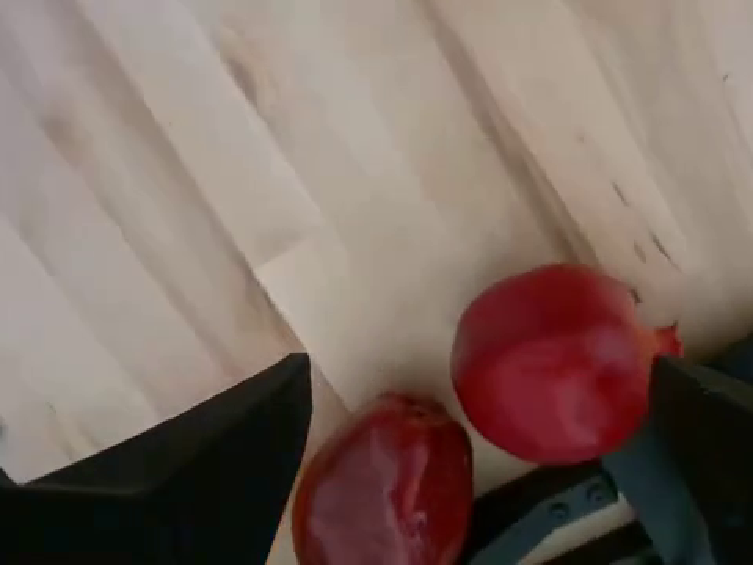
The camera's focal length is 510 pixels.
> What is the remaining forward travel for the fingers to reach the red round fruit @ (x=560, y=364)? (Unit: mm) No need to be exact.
56 millimeters more.
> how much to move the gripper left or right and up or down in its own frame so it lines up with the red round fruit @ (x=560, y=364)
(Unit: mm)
It's 29 millimeters right and 29 millimeters down in the gripper's frame.
